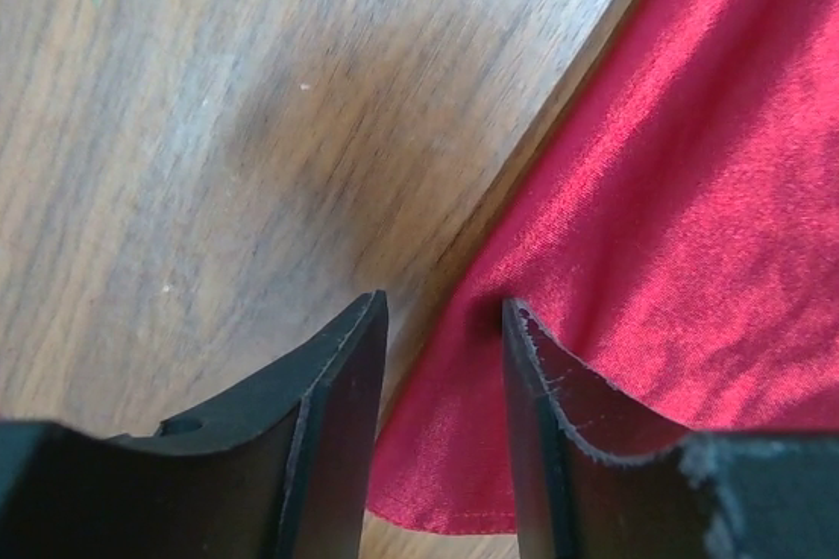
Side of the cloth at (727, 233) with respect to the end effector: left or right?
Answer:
Right.
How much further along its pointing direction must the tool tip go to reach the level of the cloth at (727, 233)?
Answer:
0.024 m.
